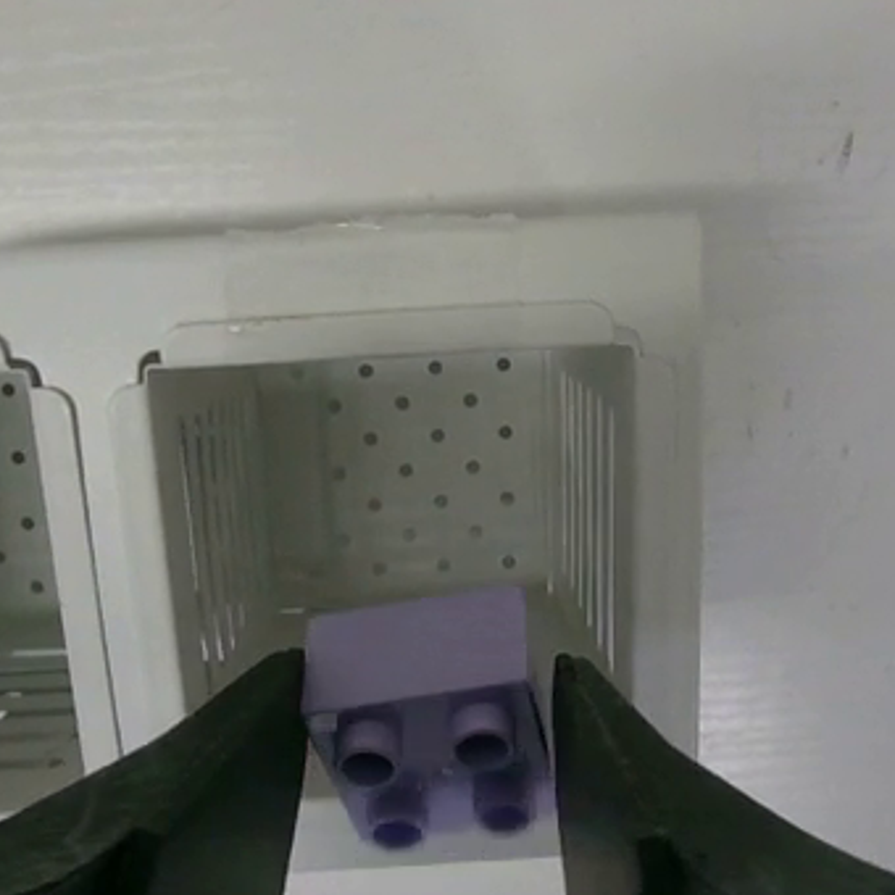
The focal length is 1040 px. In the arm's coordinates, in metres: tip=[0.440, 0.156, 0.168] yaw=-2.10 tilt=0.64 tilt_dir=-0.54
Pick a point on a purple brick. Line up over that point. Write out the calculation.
Purple brick: pixel (422, 714)
Going straight down, the gripper lands at: (425, 680)
Gap right in the picture ≈ 0.000 m
Gap up in the picture ≈ -0.002 m
Picture right, in the arm's axes = (cos(yaw), sin(yaw)) = (cos(-2.10), sin(-2.10)) = (-0.505, -0.863)
Picture up, in the arm's axes = (-sin(yaw), cos(yaw)) = (0.863, -0.505)
Move = gap right × picture right + gap up × picture up = 0.000 × (-0.505, -0.863) + (-0.002) × (0.863, -0.505) = (-0.002, 0.001) m
Goal = tip + move = (0.440, 0.156) + (-0.002, 0.001) = (0.438, 0.157) m
Distance to move = √((-0.002)² + 0.001²) = 0.002 m
Lined up before the move (within 0.02 m)? 0.002 < 0.02, so yes
